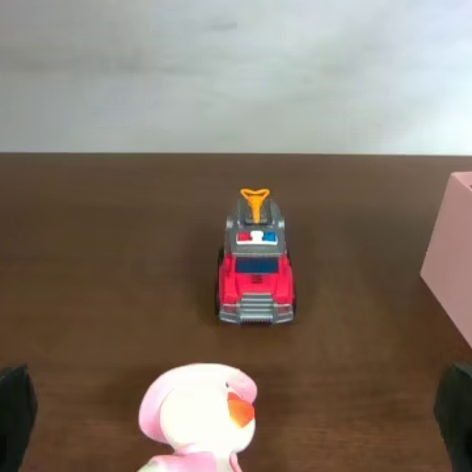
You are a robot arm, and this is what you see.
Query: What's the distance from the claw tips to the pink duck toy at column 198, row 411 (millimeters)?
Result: 149 mm
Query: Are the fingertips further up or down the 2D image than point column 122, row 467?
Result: up
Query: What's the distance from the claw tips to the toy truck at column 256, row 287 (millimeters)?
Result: 230 mm
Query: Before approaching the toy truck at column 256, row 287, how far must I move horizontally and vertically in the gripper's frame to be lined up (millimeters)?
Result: 13 mm to the right / 105 mm down
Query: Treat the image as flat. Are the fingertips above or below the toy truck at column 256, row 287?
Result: below
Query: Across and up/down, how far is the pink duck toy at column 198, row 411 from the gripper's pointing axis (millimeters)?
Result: 21 mm to the left / 113 mm down
